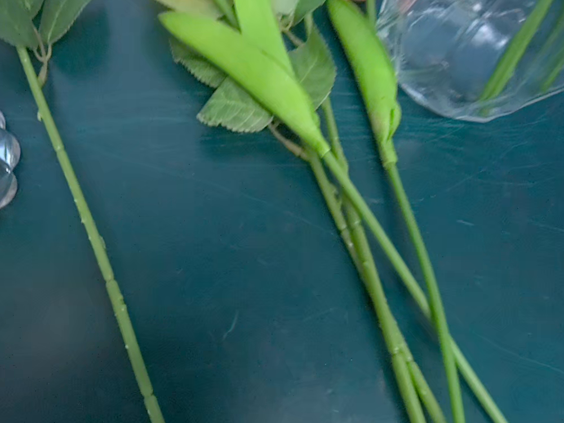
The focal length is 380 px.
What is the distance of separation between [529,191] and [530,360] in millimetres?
84

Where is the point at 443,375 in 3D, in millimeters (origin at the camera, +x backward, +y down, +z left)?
(-186, 71, -72)

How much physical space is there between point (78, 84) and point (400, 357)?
0.675 ft

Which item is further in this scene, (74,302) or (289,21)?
(289,21)

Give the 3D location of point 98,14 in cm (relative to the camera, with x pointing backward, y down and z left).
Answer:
(-21.1, -10.6, 10.6)

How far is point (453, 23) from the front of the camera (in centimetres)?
21.3

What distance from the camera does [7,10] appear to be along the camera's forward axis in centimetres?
18.0

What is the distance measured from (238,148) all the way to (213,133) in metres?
0.015

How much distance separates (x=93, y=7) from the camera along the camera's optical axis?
0.212 m

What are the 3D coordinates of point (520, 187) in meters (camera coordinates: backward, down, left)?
(-0.234, -0.010, -0.123)

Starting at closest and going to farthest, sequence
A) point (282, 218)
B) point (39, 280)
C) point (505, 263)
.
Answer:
1. point (39, 280)
2. point (282, 218)
3. point (505, 263)

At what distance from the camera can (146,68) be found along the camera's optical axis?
0.206m

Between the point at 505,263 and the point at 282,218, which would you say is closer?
the point at 282,218

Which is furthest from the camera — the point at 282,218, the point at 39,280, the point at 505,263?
the point at 505,263

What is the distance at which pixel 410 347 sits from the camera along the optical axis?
18.7 centimetres

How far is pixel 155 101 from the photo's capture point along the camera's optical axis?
20.0 cm

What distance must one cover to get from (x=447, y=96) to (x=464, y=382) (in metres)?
0.136

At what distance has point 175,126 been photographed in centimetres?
19.8

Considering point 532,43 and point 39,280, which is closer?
point 39,280

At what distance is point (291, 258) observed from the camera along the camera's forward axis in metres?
0.188

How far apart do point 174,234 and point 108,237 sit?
0.032 m

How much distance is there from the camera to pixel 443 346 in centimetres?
18.4

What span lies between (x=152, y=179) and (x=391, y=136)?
0.128 metres
